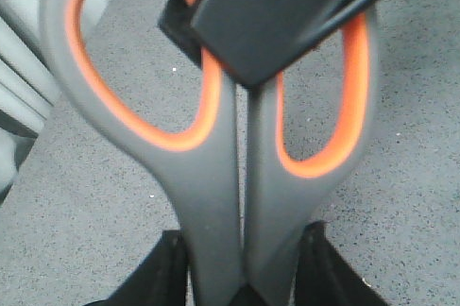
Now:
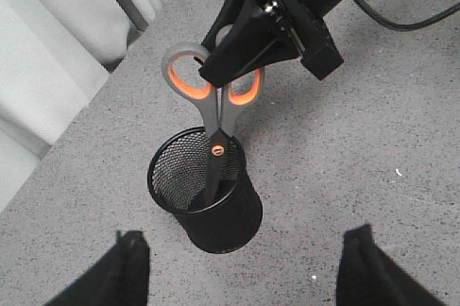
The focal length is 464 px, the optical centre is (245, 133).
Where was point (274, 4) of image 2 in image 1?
moved
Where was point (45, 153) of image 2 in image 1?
out of view
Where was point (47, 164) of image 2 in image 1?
out of view
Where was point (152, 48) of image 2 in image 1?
[43, 169]
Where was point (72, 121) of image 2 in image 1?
out of view
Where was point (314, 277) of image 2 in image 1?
out of view
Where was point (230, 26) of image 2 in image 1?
moved
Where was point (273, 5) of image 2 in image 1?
moved
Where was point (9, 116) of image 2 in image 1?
out of view
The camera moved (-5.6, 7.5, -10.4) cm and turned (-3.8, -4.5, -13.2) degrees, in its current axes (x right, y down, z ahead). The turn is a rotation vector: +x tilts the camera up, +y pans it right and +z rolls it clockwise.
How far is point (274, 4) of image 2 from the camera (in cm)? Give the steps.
In image 1: it moved, so can't triangulate
Depth ≈ 29.4 cm
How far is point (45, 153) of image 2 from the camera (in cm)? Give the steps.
In image 1: out of view, so can't triangulate
Depth ≈ 58.4 cm
